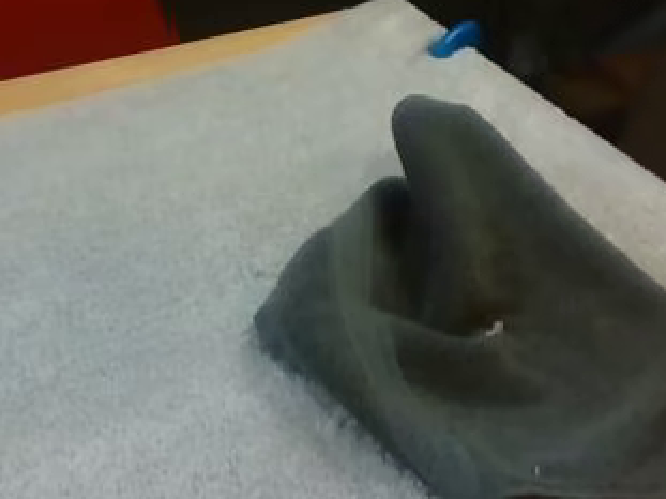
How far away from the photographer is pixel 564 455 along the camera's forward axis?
1.733 ft

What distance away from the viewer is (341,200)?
25.21 inches

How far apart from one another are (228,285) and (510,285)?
131 millimetres

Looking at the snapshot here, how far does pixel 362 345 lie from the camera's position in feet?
1.824

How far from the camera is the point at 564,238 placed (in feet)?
2.029

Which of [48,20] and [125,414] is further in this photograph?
[48,20]

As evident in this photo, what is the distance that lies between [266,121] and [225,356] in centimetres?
17.2

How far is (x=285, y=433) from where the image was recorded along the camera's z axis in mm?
521

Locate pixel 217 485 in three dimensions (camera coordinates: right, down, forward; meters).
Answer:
(-0.044, 0.091, 0.497)

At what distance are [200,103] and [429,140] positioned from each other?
0.127 metres

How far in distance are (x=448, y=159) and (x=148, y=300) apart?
16.4cm

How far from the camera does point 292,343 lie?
1.838ft

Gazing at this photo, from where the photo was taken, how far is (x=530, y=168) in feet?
2.111

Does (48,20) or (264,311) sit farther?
(48,20)

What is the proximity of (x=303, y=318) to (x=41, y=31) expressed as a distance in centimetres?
30.2

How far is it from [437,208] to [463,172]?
0.93 inches

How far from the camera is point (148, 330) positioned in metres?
0.555

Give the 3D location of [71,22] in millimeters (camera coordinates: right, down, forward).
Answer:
(-154, -134, 781)

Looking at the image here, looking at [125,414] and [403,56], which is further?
[403,56]

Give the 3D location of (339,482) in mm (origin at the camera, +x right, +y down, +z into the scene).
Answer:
(3, 91, 505)

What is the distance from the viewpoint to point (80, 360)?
53.6 centimetres
